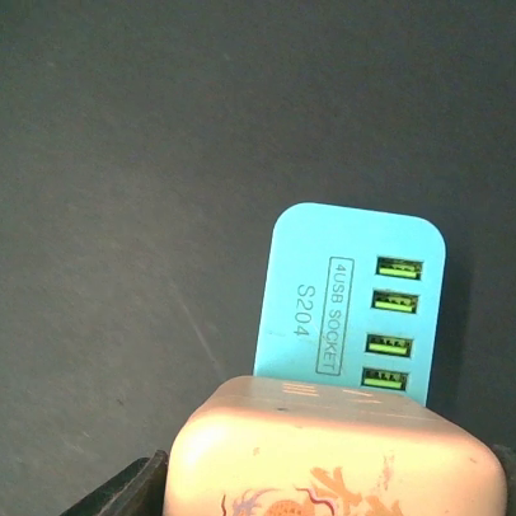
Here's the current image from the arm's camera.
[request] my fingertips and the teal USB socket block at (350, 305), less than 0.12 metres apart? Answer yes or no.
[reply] yes
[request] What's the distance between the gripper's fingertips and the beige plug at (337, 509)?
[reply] 1.8 centimetres
